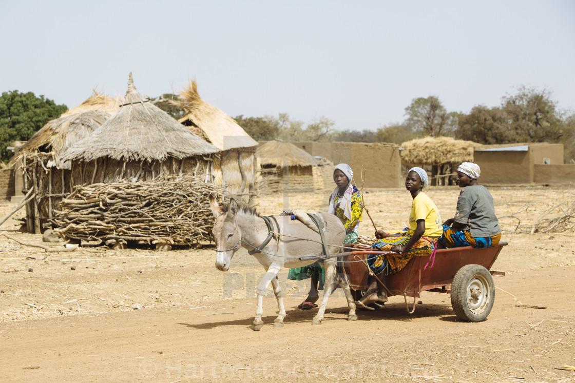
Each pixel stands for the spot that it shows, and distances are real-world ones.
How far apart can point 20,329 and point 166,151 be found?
25.6ft

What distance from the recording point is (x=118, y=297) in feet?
25.1

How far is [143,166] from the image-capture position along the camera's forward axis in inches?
523

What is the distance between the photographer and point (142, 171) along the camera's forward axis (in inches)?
524

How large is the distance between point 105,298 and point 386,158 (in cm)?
2712

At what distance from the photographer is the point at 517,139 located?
159ft

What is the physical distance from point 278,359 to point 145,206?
27.8 feet

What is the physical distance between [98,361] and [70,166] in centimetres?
1064

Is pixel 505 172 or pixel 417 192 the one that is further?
pixel 505 172

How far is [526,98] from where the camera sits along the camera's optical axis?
53.1m

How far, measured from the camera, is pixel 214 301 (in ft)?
25.4

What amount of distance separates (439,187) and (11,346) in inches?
1252

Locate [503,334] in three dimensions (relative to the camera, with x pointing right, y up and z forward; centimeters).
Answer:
(221, -146, 532)

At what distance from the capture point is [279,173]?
31.4m

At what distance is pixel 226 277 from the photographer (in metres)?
9.10

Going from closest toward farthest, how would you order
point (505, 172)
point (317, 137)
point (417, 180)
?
point (417, 180), point (505, 172), point (317, 137)

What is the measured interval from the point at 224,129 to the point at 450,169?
81.5 ft

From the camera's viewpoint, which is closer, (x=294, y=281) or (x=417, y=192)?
(x=417, y=192)

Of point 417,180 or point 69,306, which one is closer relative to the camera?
point 417,180

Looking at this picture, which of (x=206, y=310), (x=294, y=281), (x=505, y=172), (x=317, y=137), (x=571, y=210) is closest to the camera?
(x=206, y=310)

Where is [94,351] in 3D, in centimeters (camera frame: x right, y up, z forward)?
(-180, -149, 484)

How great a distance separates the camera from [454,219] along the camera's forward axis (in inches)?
241

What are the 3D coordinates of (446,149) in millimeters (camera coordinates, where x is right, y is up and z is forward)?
(10824, 2833, 35438)
